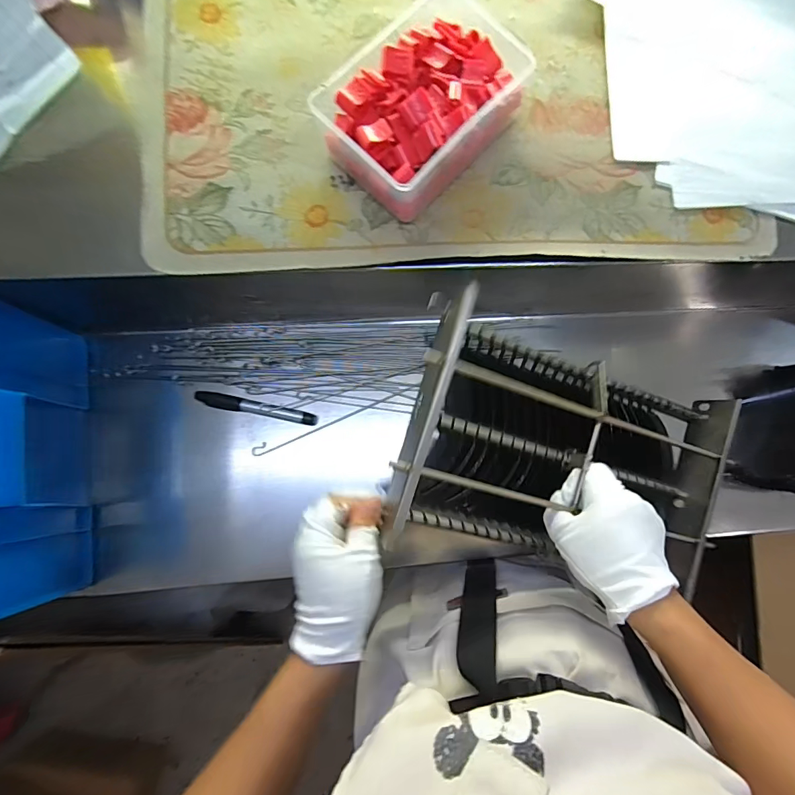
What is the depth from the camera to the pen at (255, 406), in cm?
50.2
